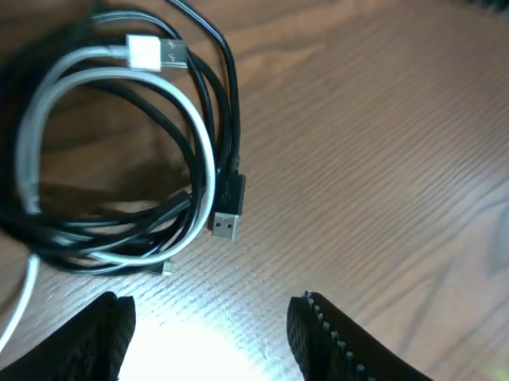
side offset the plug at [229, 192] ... 0.009 m right.
